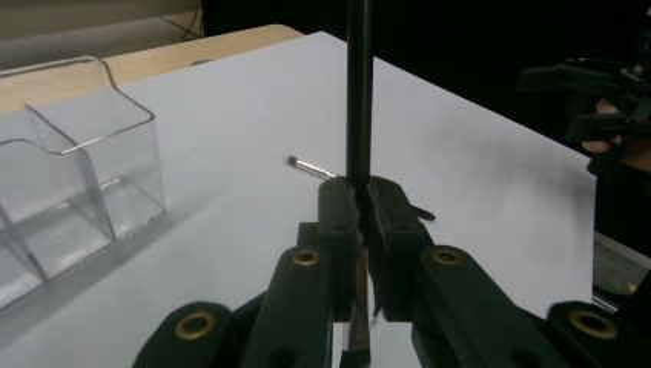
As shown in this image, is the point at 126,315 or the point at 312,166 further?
the point at 312,166

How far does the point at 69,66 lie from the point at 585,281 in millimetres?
437

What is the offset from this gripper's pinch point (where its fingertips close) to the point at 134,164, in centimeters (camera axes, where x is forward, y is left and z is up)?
(9.1, 12.8, 1.9)

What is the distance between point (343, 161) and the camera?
1.160 feet

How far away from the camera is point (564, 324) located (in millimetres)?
56

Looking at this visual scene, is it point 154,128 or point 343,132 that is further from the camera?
point 343,132

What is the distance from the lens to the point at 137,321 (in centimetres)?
19.6

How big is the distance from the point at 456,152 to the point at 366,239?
366 mm

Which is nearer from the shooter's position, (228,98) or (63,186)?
(63,186)

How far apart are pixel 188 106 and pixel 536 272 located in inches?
15.08

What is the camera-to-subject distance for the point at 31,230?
0.172 metres

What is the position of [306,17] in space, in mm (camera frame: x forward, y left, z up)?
(1261, 76, 633)

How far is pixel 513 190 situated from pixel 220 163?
0.325 metres

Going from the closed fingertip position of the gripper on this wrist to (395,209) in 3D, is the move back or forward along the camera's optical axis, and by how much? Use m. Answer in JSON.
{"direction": "back", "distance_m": 0.031}

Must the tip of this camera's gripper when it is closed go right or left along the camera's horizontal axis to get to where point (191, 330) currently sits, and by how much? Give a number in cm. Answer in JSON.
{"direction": "left", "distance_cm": 3.3}

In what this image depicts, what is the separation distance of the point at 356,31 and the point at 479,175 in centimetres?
35.5

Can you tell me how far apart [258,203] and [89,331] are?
14.1 cm

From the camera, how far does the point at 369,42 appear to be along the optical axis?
0.082m

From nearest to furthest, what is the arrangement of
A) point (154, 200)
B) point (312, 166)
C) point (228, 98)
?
point (154, 200)
point (312, 166)
point (228, 98)

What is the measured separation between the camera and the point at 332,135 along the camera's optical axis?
15.09 inches

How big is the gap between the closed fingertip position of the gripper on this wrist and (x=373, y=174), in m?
0.241

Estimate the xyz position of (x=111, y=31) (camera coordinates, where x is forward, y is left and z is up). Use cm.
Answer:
(172.9, 112.6, 80.0)

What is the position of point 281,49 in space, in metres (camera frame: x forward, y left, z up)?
(0.524, 0.070, 0.212)

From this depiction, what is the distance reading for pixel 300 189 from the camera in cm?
30.8

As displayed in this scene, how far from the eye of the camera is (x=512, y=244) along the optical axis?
318 millimetres

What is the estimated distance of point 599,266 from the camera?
1339mm

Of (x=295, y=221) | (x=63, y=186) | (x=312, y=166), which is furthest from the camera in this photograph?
(x=312, y=166)
